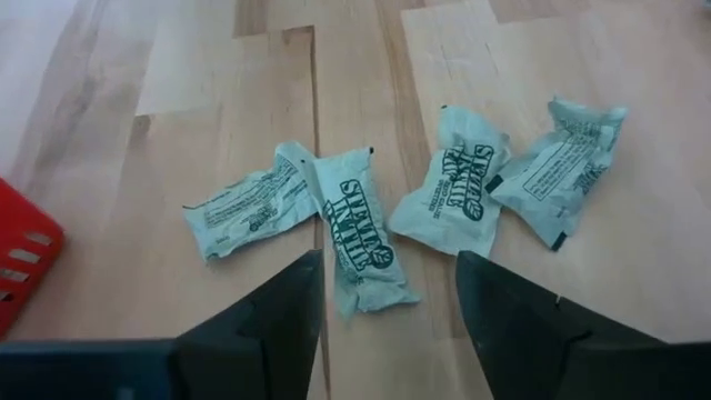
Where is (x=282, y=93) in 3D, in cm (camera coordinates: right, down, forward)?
(-3.4, -5.0, 16.3)

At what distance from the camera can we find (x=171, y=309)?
124 millimetres

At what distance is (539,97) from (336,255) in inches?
4.17

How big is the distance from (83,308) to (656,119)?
0.224 meters

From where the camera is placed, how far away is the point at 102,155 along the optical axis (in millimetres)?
159

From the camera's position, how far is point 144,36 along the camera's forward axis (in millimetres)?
193

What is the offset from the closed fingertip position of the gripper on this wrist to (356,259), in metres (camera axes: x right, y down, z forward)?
(-0.011, -0.001, 0.004)

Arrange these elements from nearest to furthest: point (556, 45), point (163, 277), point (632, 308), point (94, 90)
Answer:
point (632, 308) < point (163, 277) < point (556, 45) < point (94, 90)

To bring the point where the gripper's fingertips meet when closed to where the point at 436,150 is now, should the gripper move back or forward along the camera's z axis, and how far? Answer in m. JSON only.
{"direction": "forward", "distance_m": 0.031}

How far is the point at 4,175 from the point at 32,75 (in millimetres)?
64

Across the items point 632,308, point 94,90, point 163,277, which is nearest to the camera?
point 632,308

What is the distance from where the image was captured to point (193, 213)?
0.135 m

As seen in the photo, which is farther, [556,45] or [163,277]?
[556,45]

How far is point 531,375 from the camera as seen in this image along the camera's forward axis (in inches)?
2.67

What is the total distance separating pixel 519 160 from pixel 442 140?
0.029 meters

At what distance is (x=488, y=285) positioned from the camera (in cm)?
8.4

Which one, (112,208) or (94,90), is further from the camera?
(94,90)

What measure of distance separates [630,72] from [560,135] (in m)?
0.056

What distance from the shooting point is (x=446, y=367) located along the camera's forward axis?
0.107 m

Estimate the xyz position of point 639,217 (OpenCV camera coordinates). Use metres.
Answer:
(0.095, 0.005, 0.120)

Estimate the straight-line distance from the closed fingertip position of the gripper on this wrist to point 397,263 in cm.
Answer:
0.5

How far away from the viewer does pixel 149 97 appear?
6.77 inches

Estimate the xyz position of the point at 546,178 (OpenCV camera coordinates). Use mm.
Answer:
(63, -8, 120)

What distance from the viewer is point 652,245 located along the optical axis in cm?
11.6

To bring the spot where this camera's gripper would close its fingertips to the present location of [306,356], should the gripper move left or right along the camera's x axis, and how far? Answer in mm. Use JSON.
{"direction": "left", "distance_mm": 22}

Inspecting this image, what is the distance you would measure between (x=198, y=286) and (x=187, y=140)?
6.7 centimetres
